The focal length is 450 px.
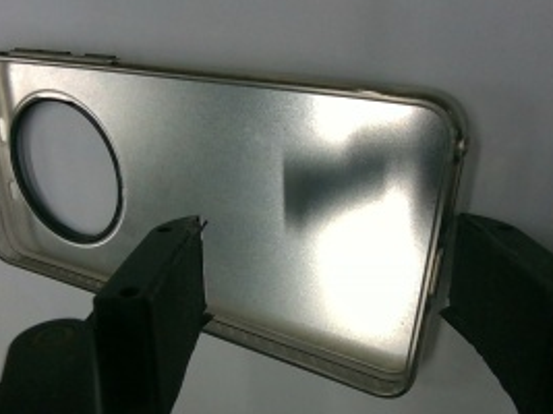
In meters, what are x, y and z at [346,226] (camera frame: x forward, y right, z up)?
(0.117, 0.019, -0.005)

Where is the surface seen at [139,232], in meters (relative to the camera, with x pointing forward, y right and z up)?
(0.157, -0.047, -0.009)

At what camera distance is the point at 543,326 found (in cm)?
6.4

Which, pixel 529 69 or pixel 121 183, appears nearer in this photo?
pixel 529 69

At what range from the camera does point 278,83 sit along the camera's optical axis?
111 millimetres

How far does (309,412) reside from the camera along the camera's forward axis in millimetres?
144

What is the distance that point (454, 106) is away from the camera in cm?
9.5

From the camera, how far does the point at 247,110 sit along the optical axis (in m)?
0.121

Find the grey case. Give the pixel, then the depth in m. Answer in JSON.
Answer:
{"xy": [270, 205], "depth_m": 0.127}

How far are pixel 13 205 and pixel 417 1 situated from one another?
0.174 metres

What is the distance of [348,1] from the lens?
0.328 ft

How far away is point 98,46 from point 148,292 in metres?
0.100

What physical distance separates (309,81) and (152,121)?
0.055 m

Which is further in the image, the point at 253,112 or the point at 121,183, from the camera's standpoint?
the point at 121,183

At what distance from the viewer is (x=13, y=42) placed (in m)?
0.160

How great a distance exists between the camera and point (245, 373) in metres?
0.153

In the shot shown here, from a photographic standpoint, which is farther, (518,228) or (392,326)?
(392,326)

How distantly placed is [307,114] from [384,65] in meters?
0.022
